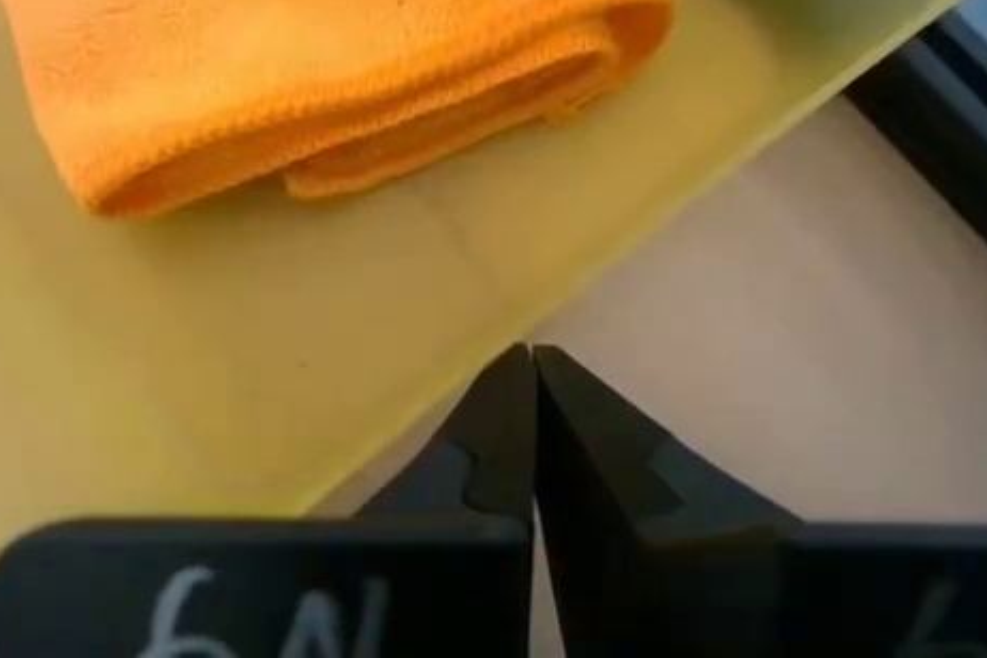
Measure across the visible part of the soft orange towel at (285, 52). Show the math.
Physical span ≈ 12.8 cm
Edges: (20, 52), (650, 52)
Span in the image = 650 − 20 = 630 px
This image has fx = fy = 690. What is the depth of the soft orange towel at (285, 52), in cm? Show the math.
Distance from the camera = focal length × physical span / span in the image = 690 × 12.8 / 630 = 14.0 cm
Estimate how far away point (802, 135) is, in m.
0.173
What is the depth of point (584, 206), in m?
0.163
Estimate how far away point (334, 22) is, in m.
0.131
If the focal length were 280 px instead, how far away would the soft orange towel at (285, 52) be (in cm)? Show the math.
Distance from the camera = focal length × physical span / span in the image = 280 × 12.8 / 630 = 5.7 cm
